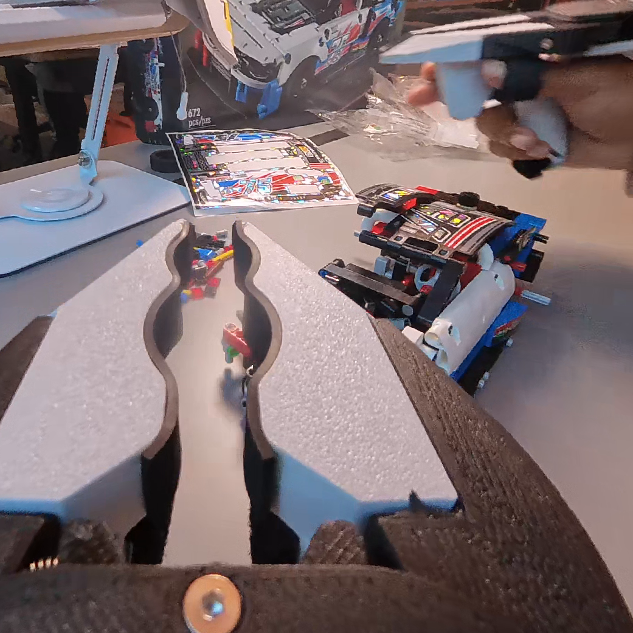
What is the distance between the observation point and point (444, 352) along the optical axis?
24.6cm

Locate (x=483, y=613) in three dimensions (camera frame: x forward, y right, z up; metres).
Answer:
(0.062, 0.017, -0.032)

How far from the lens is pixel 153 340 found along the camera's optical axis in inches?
3.43

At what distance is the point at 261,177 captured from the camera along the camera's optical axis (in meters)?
0.476

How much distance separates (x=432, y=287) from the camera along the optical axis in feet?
0.872

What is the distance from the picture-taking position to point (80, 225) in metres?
0.377

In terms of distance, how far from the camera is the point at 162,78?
53.2 cm

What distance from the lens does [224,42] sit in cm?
45.3

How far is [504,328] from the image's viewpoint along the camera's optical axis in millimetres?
303

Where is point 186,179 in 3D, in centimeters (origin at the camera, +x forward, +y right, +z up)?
(45.6, -13.1, 13.8)

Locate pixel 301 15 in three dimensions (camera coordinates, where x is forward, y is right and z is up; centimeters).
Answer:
(59.8, -2.3, 38.7)

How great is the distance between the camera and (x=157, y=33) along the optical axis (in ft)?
1.284
